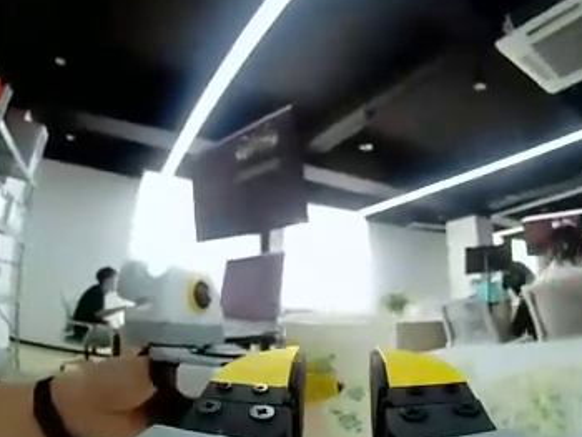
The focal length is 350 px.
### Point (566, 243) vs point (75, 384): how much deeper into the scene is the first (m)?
Roughly 1.07 meters.

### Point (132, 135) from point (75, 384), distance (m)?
Roughly 4.30 meters.

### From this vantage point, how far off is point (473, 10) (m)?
Roughly 1.99 meters.

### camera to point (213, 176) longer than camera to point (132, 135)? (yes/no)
No.

